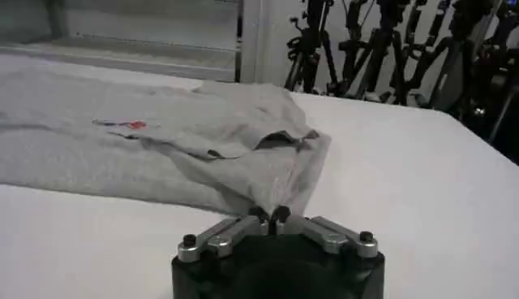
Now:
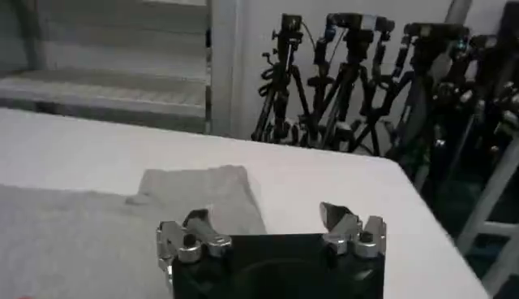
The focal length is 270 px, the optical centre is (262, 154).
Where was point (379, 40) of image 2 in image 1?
[415, 4]
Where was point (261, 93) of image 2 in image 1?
[290, 57]
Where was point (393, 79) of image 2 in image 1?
[426, 48]
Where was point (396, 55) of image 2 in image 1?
[430, 22]
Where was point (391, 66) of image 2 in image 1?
[425, 34]
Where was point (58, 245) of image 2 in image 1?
[114, 158]
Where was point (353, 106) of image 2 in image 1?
[382, 80]
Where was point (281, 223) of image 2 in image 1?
[341, 153]
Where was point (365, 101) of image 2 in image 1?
[396, 72]
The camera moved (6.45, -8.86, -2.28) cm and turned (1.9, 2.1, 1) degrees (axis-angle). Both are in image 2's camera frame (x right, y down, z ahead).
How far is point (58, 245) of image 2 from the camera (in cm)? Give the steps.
Match in image 1: (114, 158)
Lens distortion: small
Without the rotation = (114, 158) rotated by (-1.9, -2.1, -1) degrees = (101, 170)
Shift in y = 170 - 245 = -75 px
Pixels from centre = 170 - 154 = 16 px
Depth = (focal length × move down - pixels from centre × move ahead) / shift = (270 × (-8.86) - 16 × (-2.28)) / (-75) = (-2392.2 - (-36.48)) / (-75) = -2355.72 / (-75) = 31.4 cm
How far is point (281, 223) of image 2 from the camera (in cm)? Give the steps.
Match in image 1: (341, 153)
Lens distortion: small
Without the rotation = (341, 153) rotated by (-1.9, -2.1, -1) degrees = (330, 161)
Shift in y = 161 - 223 = -62 px
Pixels from centre = 161 - 154 = 7 px
Depth = (focal length × move down - pixels from centre × move ahead) / shift = (270 × (-8.86) - 7 × (-2.28)) / (-62) = (-2392.2 - (-15.96)) / (-62) = -2376.24 / (-62) = 38.3 cm
